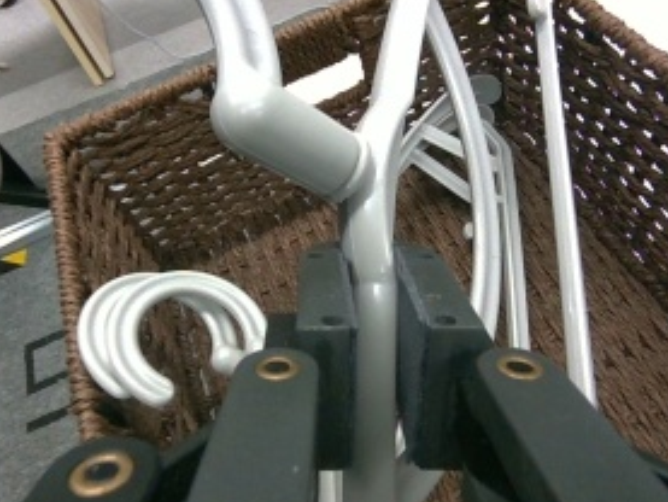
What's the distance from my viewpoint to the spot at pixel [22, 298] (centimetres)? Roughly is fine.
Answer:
The depth is 122 centimetres.
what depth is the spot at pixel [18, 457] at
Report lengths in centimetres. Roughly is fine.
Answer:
That's 101 centimetres.
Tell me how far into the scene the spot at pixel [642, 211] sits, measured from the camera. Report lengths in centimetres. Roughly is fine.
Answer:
Roughly 26 centimetres from the viewpoint.
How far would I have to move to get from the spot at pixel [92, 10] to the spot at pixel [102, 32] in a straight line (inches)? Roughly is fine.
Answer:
Just about 3 inches.
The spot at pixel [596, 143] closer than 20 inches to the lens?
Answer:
yes
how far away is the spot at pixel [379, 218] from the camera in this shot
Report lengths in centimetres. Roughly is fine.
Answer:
Its depth is about 9 centimetres.
